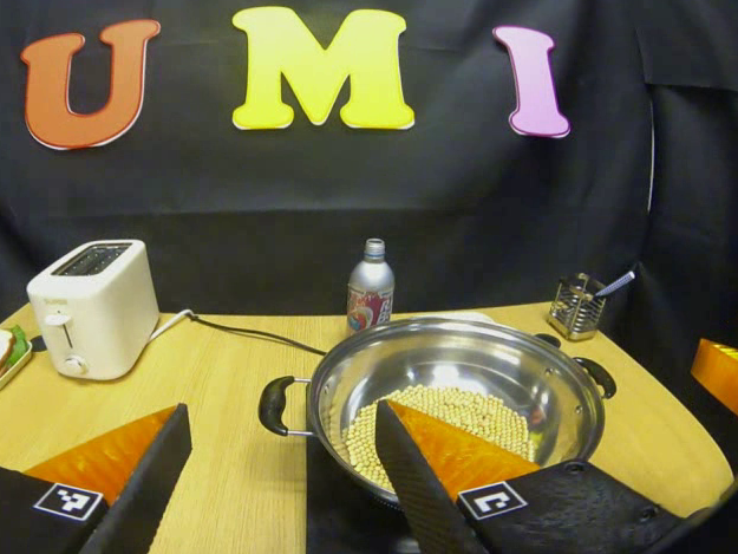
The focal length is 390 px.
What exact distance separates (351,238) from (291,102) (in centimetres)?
32.3

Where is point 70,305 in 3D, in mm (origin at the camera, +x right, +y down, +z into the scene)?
(-345, 46, 341)

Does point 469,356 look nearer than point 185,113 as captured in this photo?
Yes

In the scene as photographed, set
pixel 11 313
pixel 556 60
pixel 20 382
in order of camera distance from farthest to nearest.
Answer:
pixel 556 60
pixel 11 313
pixel 20 382

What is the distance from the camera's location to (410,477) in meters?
0.105

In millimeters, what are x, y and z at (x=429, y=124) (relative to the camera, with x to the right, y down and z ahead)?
(132, -338, 692)

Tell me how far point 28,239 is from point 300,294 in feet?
2.003

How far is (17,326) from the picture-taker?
0.397m

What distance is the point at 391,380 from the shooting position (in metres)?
0.367

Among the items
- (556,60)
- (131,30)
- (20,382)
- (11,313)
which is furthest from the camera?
(556,60)

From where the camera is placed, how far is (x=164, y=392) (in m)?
0.409

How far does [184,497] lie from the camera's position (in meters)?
0.267

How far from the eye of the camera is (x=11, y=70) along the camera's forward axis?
0.384 metres

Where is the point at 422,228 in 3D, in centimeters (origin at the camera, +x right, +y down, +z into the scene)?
(11.2, -11.1, 77.3)

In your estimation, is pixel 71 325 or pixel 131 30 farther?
pixel 131 30

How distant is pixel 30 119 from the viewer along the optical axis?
1.492ft

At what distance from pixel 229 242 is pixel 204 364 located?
0.305 meters

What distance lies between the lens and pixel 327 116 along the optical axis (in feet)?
2.130

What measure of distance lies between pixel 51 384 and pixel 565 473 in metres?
0.561

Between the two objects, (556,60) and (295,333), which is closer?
(295,333)

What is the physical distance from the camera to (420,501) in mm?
93

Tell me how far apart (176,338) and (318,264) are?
32.9 cm

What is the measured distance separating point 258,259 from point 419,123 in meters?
0.447
